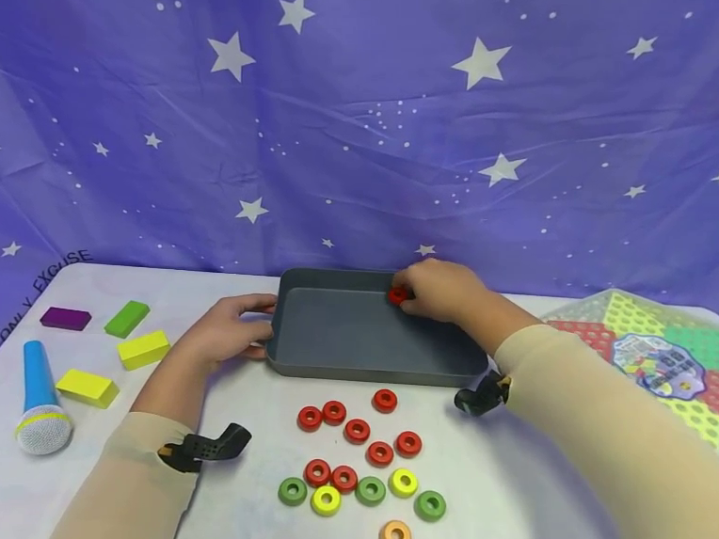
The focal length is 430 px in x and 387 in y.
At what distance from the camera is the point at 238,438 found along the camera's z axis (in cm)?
40.0

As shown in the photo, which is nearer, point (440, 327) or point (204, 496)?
point (204, 496)

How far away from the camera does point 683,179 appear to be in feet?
1.69

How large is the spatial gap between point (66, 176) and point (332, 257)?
38.6 cm

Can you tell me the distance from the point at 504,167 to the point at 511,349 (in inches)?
8.90

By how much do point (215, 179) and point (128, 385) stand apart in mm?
304

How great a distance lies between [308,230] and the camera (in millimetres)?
603

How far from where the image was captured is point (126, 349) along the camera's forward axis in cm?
49.5

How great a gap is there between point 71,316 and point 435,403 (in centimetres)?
50.6

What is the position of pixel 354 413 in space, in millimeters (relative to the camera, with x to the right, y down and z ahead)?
(-6, 187, 499)

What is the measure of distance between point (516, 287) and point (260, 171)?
1.372 ft

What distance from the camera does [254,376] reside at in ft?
1.71

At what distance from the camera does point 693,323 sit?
25.48 inches

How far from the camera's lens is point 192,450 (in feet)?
1.25

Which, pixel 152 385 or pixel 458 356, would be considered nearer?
pixel 152 385

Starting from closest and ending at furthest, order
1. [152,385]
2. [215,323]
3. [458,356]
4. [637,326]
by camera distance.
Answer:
[152,385] < [215,323] < [458,356] < [637,326]

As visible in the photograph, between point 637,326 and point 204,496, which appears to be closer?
point 204,496

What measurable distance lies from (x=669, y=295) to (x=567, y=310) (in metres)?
0.16

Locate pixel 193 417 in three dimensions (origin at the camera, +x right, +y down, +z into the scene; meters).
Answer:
(-0.171, 0.170, 0.421)

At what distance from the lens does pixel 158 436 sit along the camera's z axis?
1.207ft

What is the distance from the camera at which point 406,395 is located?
532 millimetres

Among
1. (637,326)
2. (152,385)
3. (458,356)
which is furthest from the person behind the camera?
(637,326)

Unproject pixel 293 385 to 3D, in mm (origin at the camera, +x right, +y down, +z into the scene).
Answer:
(-81, 158, 516)
